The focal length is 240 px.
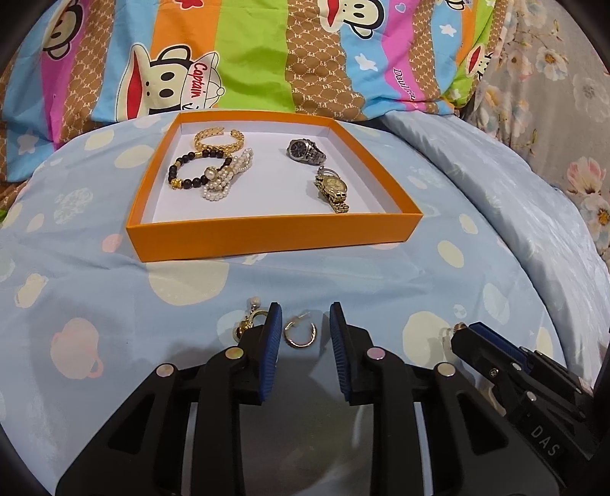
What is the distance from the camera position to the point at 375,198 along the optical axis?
22.6 centimetres

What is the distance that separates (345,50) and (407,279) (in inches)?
21.37

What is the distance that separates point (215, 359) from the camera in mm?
75

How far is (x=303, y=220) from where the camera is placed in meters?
0.14

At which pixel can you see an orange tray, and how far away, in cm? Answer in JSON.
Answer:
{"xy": [267, 233], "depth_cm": 13.9}

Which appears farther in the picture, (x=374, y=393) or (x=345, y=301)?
(x=345, y=301)

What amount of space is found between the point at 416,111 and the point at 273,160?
474mm

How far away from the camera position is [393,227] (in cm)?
17.1

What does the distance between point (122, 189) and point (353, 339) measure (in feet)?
0.74

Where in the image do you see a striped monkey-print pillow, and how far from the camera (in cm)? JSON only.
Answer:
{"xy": [267, 57], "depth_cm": 34.8}

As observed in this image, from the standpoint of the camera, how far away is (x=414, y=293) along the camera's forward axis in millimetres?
158

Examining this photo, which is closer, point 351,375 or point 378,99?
point 351,375

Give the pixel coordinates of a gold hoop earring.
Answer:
(301, 334)

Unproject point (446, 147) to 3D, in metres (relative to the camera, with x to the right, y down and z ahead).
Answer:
(0.264, -0.186, 0.350)

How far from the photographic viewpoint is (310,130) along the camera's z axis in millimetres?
298

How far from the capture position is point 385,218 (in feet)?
0.52

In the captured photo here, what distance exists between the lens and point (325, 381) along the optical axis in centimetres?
10.8

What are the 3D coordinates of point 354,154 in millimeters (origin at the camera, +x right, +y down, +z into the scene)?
(58, -109, 255)

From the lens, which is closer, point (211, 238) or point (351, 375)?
point (351, 375)

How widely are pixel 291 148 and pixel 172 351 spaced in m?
0.22
